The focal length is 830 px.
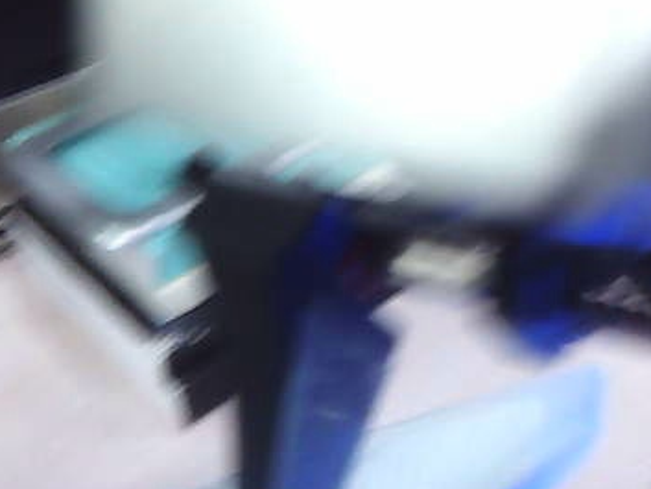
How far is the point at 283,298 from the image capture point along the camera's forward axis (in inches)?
5.94

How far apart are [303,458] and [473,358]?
0.375 metres

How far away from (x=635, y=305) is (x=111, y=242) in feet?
1.228

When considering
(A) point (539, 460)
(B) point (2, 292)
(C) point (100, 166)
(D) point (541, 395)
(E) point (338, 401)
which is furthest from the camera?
(B) point (2, 292)

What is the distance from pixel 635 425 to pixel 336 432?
35.3cm

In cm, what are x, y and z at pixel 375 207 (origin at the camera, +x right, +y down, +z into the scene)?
(1.0, -0.7, 16.9)

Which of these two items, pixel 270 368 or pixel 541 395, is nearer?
pixel 270 368

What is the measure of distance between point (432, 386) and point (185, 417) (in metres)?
0.147

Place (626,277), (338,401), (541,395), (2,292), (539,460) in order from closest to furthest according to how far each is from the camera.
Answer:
(626,277) → (338,401) → (539,460) → (541,395) → (2,292)

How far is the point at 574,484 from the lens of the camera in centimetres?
44.2

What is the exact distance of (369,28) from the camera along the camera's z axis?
7.0cm

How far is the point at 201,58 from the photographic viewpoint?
75 mm

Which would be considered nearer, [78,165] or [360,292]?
[360,292]

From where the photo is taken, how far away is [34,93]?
1.470 feet

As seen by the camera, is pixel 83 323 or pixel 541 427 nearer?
pixel 541 427

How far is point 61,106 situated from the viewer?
590 mm

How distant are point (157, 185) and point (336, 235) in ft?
1.212

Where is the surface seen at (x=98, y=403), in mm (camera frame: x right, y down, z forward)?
(-136, 95, 508)

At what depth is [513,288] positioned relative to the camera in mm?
147

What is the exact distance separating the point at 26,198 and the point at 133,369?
16.8cm

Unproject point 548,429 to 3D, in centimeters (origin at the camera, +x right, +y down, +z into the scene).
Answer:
(12.7, 10.5, 47.1)

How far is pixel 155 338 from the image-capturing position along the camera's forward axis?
1.583ft

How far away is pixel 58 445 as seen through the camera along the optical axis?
1.592 feet
